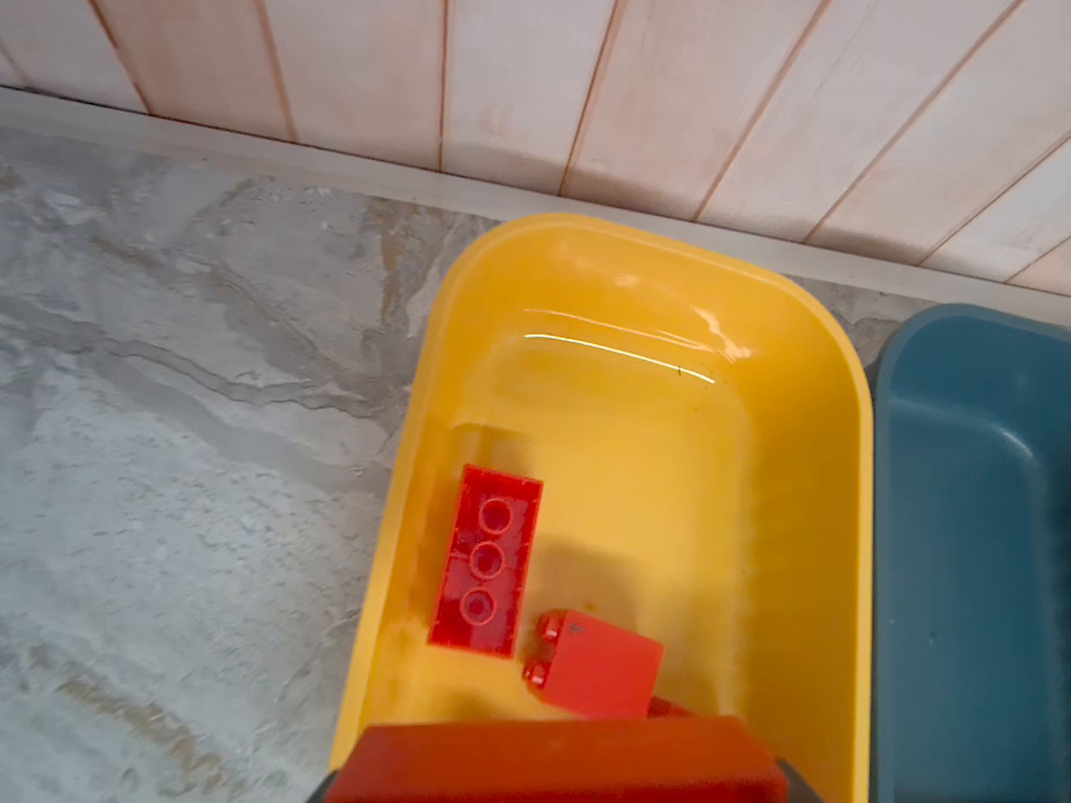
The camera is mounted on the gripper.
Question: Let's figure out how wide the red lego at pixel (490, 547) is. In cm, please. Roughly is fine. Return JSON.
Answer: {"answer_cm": 3}

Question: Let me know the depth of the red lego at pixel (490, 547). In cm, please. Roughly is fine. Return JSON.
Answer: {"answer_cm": 22}

